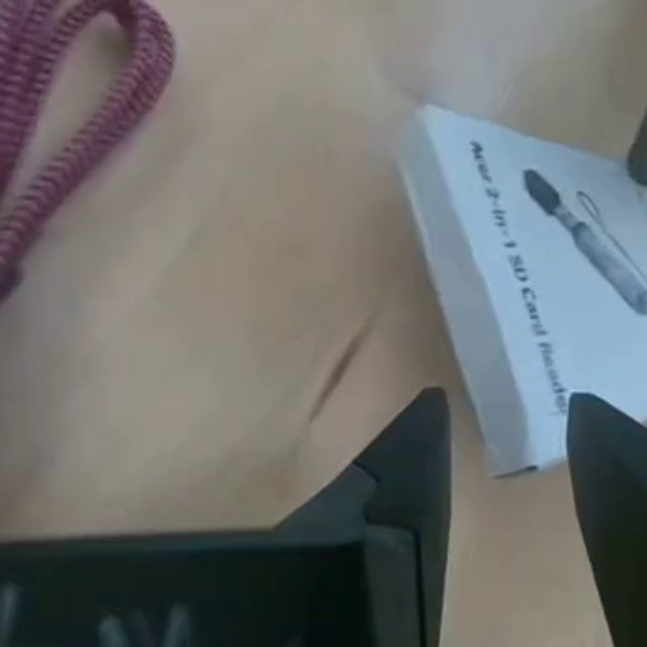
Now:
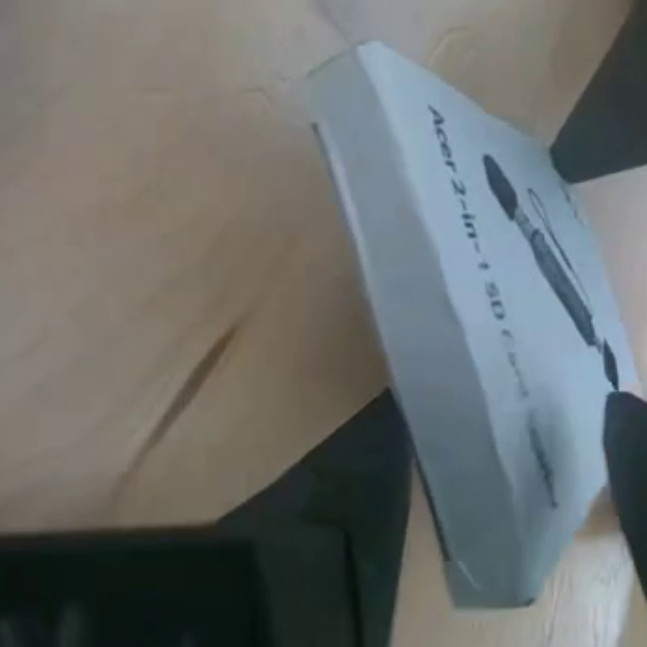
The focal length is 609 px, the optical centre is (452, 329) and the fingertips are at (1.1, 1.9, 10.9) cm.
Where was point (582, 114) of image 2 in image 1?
out of view
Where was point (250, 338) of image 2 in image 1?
[376, 337]
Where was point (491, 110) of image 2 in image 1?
[550, 140]
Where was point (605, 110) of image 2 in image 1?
out of view
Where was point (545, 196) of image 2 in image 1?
[603, 198]
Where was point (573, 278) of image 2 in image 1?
[624, 259]
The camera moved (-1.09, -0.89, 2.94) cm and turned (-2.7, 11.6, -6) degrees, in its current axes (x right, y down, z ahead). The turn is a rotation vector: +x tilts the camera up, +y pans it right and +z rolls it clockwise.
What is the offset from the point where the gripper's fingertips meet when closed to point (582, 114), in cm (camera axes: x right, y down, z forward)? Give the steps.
Match in image 1: out of view, so can't triangulate
Depth by eye ≈ 17.4 cm
Right of the camera = (x − centre x) × depth ÷ focal length = (582 − 452) × 17.4 ÷ 609 = 3.7 cm
Down from the camera = (y − centre y) × depth ÷ focal length = (114 − 329) × 17.4 ÷ 609 = -6.1 cm
From the fingertips = (right, down, depth) − fingertips = (3.7, -6.1, 17.4) − (1.1, 1.9, 10.9) = (2.6, -8.0, 6.5) cm
Between the fingers? no
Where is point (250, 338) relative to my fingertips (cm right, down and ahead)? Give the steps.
Match in image 1: (376, 337)
Lens distortion: small
Corrected for the turn = (376, 337) rotated by (2.7, -11.6, 6) degrees = (247, 293)
Shift in y = 293 − 338 = -45 px
Pixels from centre = 293 − 329 = -36 px
Depth = (focal length × move down − pixels from centre × move ahead) ÷ shift = (609 × (-0.89) − (-36) × 2.94) ÷ (-45) = (-542.01 − (-105.84)) ÷ (-45) = -436.17 ÷ (-45) = 9.7 cm
Right of the camera = (x − centre x) × depth ÷ focal length = (250 − 452) × 9.7 ÷ 609 = -3.2 cm
Down from the camera = (y − centre y) × depth ÷ focal length = (338 − 329) × 9.7 ÷ 609 = 0.1 cm
From the fingertips = (right, down, depth) − fingertips = (-3.2, 0.1, 9.7) − (1.1, 1.9, 10.9) = (-4.3, -1.8, -1.2) cm
Between the fingers? no
